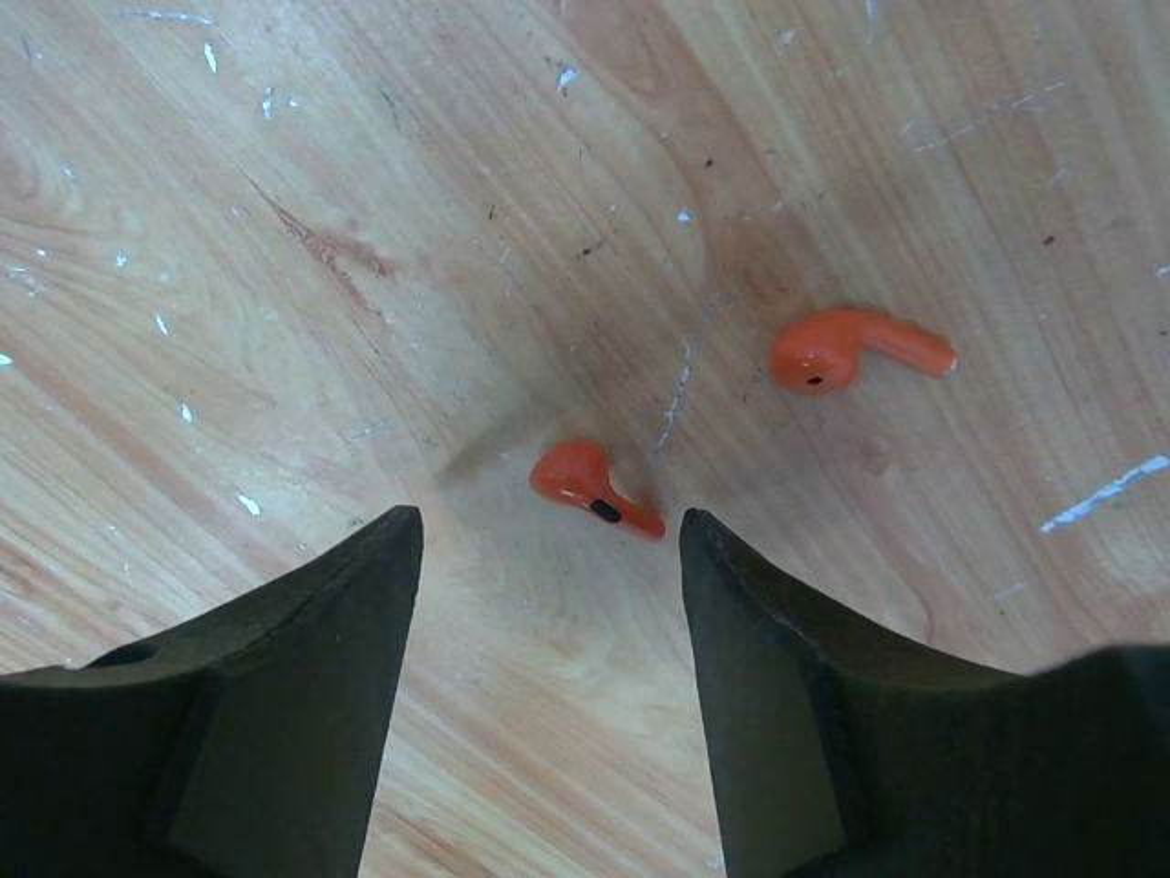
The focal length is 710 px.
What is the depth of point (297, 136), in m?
0.122
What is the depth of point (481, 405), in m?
0.147
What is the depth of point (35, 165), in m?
0.129
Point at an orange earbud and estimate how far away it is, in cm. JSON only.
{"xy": [818, 348], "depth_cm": 12.3}
